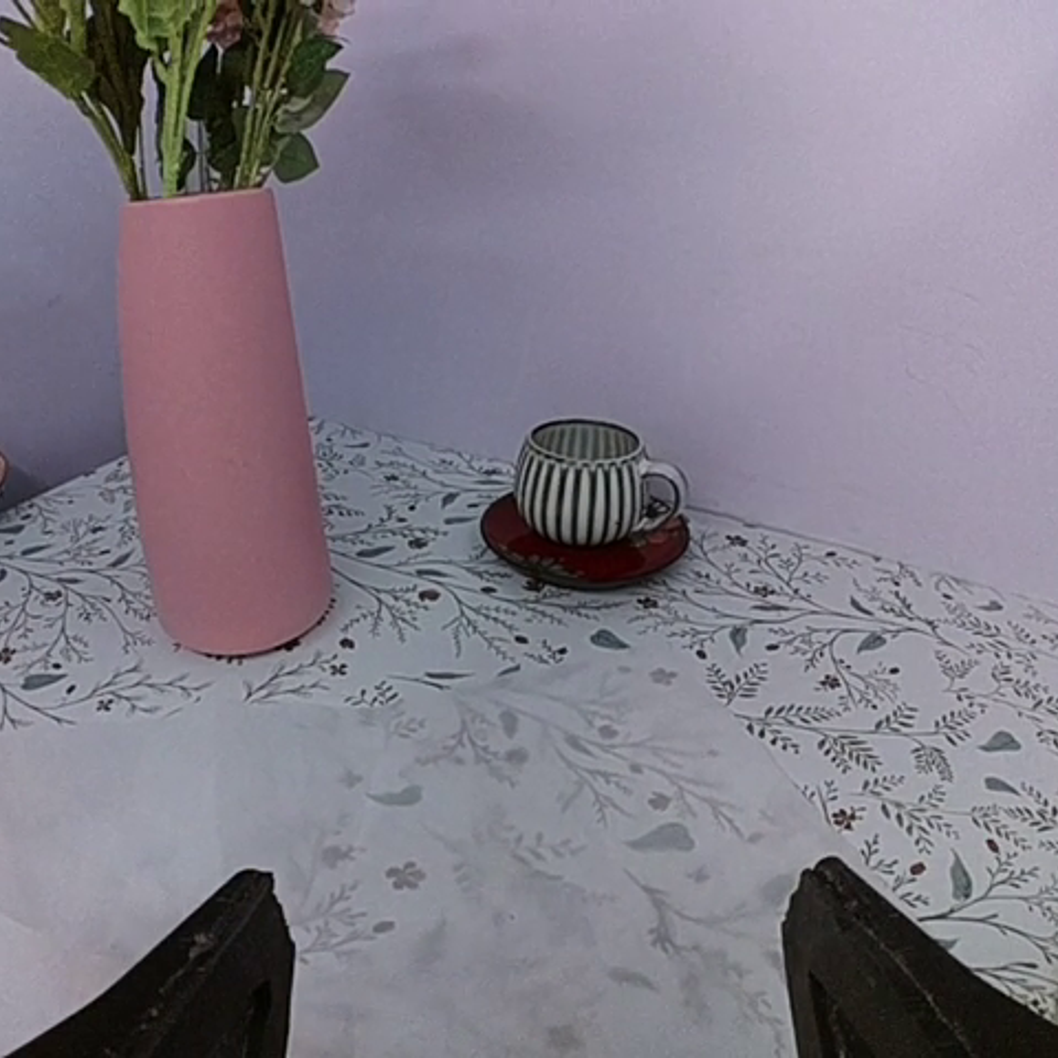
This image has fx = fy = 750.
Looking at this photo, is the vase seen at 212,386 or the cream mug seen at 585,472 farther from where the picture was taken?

I'd go with the cream mug.

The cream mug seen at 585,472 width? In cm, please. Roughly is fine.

Approximately 12 cm.

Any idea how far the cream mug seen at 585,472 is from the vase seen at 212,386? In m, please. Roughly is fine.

That's roughly 0.26 m.

